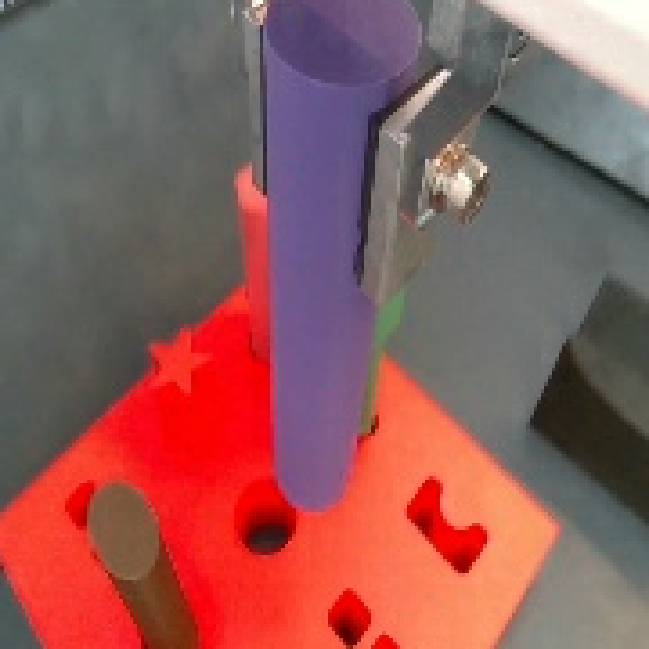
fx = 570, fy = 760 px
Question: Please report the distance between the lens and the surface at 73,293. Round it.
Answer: Estimated at 37 centimeters.

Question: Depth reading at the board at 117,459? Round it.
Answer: Approximately 33 centimeters.

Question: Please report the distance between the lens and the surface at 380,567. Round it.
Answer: Roughly 31 centimeters from the viewpoint.

